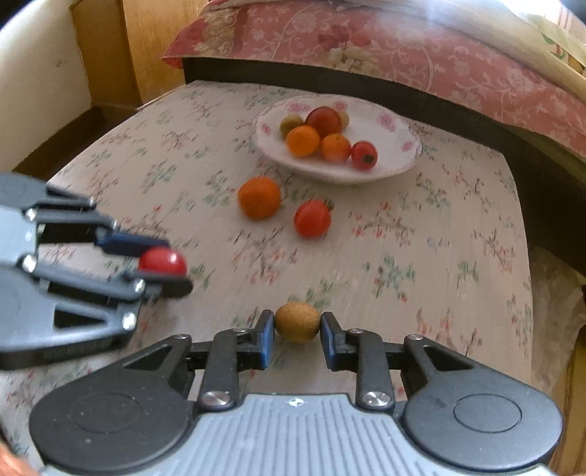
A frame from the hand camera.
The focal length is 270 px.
How far does the camera sit from the point at <395, 231> (mm)? Just the number.
223
How far does the camera sit from the point at <436, 114> (mm)? Just the number.
315
How far does the camera sit from the point at <338, 264> (mm)? Just the number.
205
How far does the camera sit from the point at <222, 280> (mm)? Just the number.
195
How far does the camera sit from the point at <276, 107> (mm)? Just the number.
296
How far does the camera sit from the point at <240, 38> (mm)? Just the number.
363
